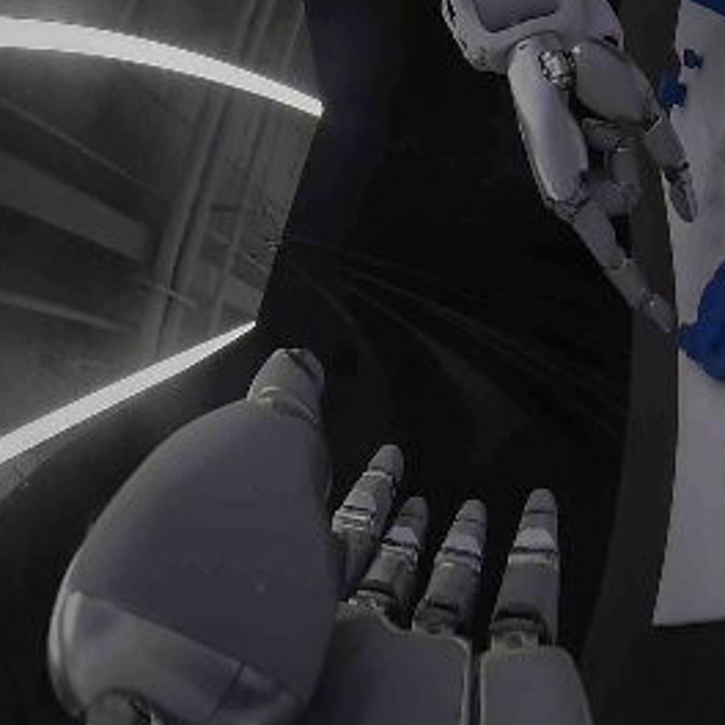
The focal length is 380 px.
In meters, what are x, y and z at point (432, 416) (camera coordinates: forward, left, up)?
(1.002, -0.189, -0.112)

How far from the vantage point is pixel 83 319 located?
1934mm

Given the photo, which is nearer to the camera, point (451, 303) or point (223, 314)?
point (451, 303)

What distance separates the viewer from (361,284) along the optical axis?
1.345 metres

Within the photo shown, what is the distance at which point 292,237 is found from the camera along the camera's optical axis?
1.574m

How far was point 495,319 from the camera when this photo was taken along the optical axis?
3.746ft

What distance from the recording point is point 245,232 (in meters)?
3.241

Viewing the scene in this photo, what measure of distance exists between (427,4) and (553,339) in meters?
0.918

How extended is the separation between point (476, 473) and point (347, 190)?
104.9 centimetres

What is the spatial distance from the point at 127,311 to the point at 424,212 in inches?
82.92

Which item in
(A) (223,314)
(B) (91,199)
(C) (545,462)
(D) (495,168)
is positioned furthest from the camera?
(A) (223,314)

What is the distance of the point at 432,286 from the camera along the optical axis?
126.5cm

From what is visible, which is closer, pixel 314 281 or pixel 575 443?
pixel 575 443

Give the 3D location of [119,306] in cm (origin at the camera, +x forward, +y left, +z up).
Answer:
(223.4, 168.4, 33.6)

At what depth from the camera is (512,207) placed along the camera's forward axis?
3.933 feet

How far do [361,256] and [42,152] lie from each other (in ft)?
6.259

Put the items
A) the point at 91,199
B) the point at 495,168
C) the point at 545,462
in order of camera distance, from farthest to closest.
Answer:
the point at 91,199 > the point at 495,168 > the point at 545,462

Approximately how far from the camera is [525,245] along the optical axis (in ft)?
3.847

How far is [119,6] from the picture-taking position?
158.6cm

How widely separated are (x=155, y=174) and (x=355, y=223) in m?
1.692

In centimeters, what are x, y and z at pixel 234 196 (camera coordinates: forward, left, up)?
(300.3, 107.2, 117.6)

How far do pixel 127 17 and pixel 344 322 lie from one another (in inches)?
85.26
